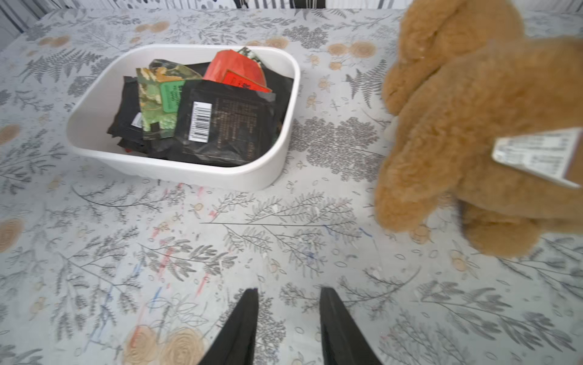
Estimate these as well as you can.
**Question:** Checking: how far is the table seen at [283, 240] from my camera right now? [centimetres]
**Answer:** 20.9 centimetres

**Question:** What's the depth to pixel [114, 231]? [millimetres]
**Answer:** 229 millimetres

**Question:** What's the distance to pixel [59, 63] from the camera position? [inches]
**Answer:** 15.5 inches

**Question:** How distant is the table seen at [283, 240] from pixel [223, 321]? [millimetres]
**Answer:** 85 millimetres

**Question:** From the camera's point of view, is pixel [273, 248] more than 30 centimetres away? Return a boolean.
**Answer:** false

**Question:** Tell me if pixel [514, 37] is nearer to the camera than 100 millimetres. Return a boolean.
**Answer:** false

